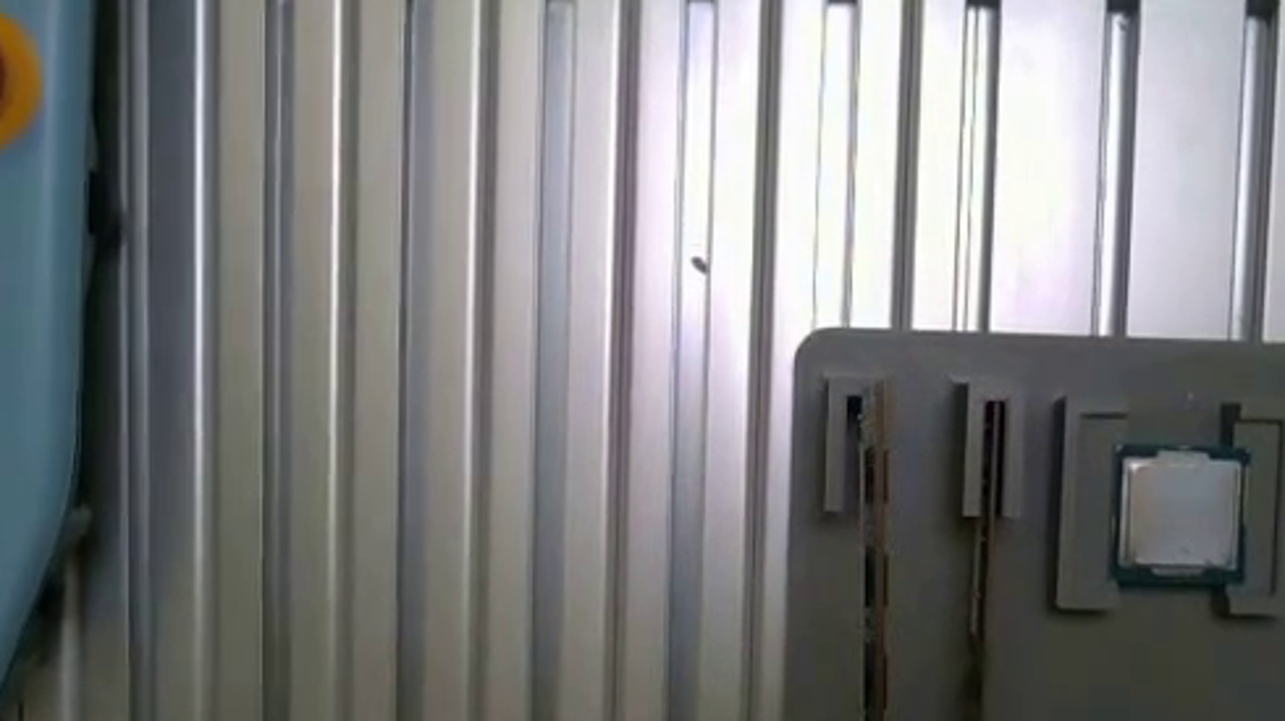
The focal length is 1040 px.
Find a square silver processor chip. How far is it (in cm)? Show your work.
Position in the image: (1181, 494)
Endpoints: (1178, 580), (1181, 449)
Apparent size = √((1181 - 1178)² + (580 - 449)²) = 131 px
Actual size ≈ 3.6 cm
Distance = focal length · actual size / apparent size = 1040 · 3.6 / 131 = 28.6 cm
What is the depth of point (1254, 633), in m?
0.292
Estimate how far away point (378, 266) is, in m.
0.294
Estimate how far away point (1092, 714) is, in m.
0.294
